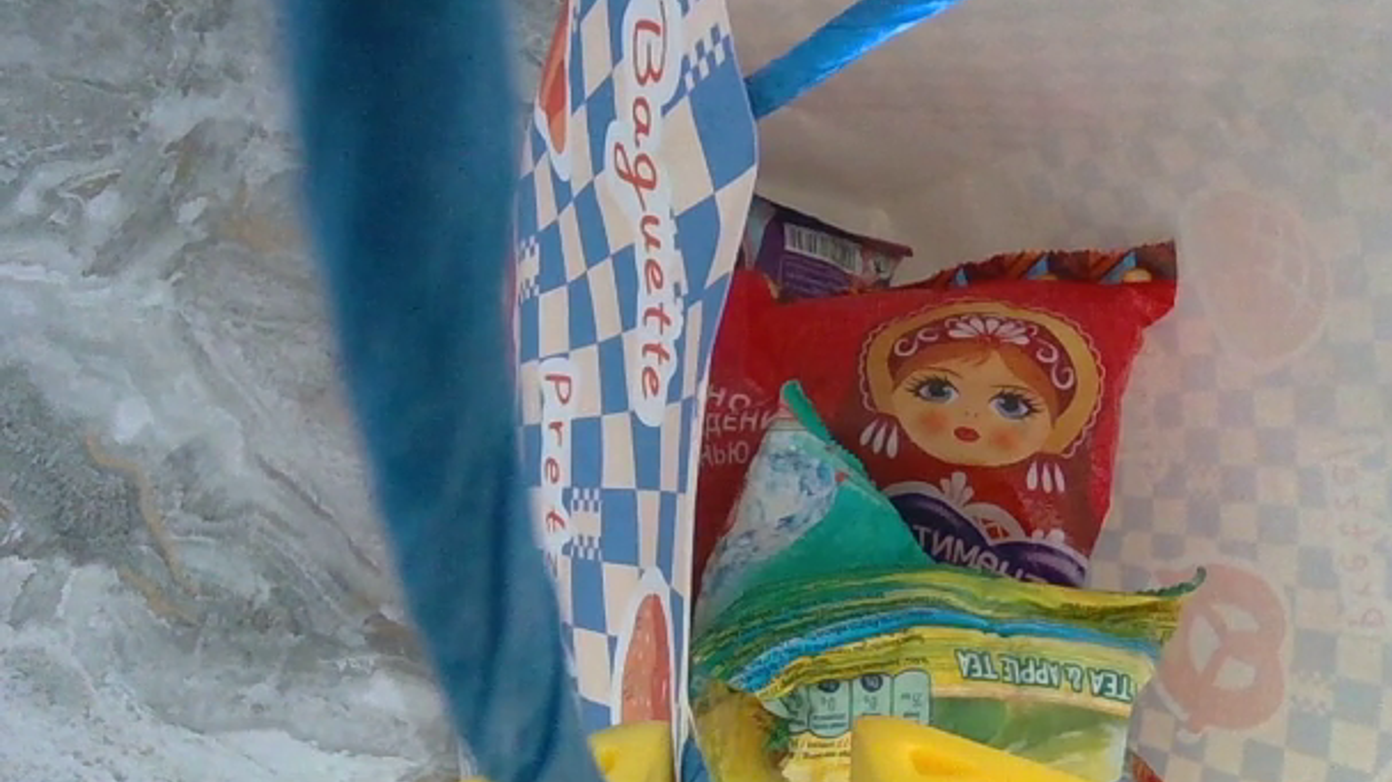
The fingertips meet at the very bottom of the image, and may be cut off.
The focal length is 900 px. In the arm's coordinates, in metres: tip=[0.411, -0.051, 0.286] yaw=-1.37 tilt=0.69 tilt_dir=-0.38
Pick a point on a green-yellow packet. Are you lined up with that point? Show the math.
Green-yellow packet: pixel (943, 682)
Going straight down, the gripper lands at: (461, 596)
Error right in the image ≈ 0.070 m
Error up in the image ≈ -0.005 m
Image right, in the arm's axes = (cos(yaw), sin(yaw)) = (cos(-1.37), sin(-1.37)) = (0.199, -0.980)
Image up, in the arm's axes = (-sin(yaw), cos(yaw)) = (0.980, 0.199)
Move = error right · image right + error up · image up = 0.070 · (0.199, -0.980) + (-0.005) · (0.980, 0.199) = (0.009, -0.070) m
Target = tip + move = (0.411, -0.051) + (0.009, -0.070) = (0.420, -0.121) m
Distance to move = √(0.009² + (-0.070)²) = 0.071 m
Lined up (within 0.02 m)? 0.071 ≥ 0.02, so no
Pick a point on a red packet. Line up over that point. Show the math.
Red packet: pixel (987, 404)
Going straight down, the gripper lands at: (461, 596)
Error right in the image ≈ 0.124 m
Error up in the image ≈ 0.061 m
Image right, in the arm's axes = (cos(yaw), sin(yaw)) = (cos(-1.37), sin(-1.37)) = (0.199, -0.980)
Image up, in the arm's axes = (-sin(yaw), cos(yaw)) = (0.980, 0.199)
Move = error right · image right + error up · image up = 0.124 · (0.199, -0.980) + 0.061 · (0.980, 0.199) = (0.084, -0.109) m
Target = tip + move = (0.411, -0.051) + (0.084, -0.109) = (0.495, -0.160) m
Distance to move = √(0.084² + (-0.109)²) = 0.138 m
Lined up before moving (within 0.02 m)? 0.138 ≥ 0.02, so no
